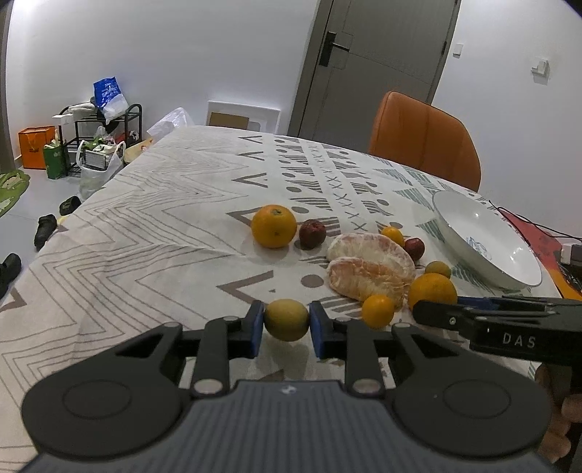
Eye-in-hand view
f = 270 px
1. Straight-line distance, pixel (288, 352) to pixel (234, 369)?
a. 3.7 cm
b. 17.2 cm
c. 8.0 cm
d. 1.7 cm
a
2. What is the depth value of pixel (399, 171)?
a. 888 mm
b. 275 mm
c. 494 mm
c
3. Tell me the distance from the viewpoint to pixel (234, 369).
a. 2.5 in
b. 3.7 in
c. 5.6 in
c
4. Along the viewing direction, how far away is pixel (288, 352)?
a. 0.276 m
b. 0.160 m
b
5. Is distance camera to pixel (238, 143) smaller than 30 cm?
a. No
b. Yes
a
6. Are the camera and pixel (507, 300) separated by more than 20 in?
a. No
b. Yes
a
